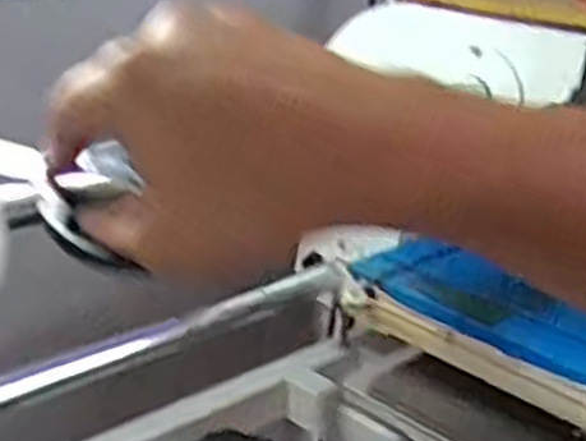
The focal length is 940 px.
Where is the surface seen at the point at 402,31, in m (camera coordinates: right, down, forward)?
(0.127, -0.219, 1.080)

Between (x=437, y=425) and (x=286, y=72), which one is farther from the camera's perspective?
(x=437, y=425)

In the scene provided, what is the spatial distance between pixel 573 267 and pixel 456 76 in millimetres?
756

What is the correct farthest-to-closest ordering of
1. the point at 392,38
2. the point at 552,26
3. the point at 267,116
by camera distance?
the point at 392,38
the point at 552,26
the point at 267,116

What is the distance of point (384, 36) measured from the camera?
110.8 centimetres

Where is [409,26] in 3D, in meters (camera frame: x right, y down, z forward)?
(0.133, -0.222, 1.068)

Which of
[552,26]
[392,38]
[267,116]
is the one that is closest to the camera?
[267,116]

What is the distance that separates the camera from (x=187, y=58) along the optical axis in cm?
29.5

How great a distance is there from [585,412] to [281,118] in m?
0.64

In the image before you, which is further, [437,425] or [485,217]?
[437,425]

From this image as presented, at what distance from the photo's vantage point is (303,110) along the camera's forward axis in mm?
281

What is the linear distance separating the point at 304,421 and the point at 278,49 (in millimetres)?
1030

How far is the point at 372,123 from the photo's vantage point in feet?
0.92

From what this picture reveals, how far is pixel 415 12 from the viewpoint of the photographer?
105.3 centimetres

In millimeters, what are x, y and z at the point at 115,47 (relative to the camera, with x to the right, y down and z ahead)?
(-58, -56, 303)

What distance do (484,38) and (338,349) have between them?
545mm

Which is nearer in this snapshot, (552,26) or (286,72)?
(286,72)

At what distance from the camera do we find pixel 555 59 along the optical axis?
0.94m

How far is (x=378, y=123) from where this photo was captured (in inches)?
11.09

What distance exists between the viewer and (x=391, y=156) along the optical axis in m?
0.28

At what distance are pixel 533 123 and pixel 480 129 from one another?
1.8cm

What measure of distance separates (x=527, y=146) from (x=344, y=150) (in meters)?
0.06

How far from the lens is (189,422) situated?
1125 mm
